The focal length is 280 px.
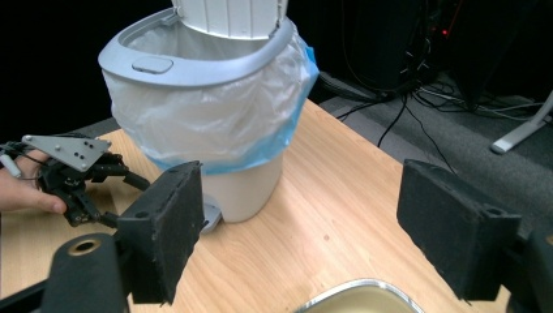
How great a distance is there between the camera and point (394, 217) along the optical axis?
43.2cm

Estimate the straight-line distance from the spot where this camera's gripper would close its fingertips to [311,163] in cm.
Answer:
40.6

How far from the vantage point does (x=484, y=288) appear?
69mm

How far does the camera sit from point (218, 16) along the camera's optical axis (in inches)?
14.40

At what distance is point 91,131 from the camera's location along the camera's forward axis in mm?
1594

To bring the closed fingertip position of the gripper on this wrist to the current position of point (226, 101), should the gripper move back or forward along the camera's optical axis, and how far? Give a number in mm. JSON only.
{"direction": "forward", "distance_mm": 151}

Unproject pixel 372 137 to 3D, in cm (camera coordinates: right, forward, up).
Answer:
(53.6, 157.6, 10.4)

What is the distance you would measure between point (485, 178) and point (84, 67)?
2.060 metres

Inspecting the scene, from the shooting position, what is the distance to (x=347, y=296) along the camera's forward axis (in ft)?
0.766

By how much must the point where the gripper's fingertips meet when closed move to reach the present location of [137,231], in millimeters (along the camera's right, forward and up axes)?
(-41, -48, -11)

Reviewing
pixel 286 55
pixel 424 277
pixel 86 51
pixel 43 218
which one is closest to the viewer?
pixel 286 55

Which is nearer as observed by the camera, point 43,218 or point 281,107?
point 281,107

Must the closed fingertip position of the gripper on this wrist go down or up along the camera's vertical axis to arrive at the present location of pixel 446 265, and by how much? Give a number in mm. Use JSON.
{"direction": "down", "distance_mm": 23}

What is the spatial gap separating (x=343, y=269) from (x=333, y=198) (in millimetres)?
117

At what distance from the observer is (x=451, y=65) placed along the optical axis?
187.4 cm

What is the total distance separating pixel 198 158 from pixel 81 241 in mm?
250

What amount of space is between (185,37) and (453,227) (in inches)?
16.21

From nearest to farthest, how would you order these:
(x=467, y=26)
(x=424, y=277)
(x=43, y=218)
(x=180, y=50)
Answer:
(x=424, y=277)
(x=180, y=50)
(x=43, y=218)
(x=467, y=26)

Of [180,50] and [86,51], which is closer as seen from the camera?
[180,50]

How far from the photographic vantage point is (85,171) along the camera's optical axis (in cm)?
38.5

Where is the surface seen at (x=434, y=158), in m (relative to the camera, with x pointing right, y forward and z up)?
(0.818, 1.452, -0.012)

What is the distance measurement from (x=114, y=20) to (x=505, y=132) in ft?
7.096

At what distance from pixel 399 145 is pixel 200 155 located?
4.705 ft

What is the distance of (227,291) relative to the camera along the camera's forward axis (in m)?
0.355

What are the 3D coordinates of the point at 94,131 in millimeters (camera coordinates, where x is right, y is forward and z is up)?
(-1025, 1592, 142)

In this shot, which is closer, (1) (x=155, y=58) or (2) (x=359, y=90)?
(1) (x=155, y=58)

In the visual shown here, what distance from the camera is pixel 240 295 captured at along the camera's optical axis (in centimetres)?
35.2
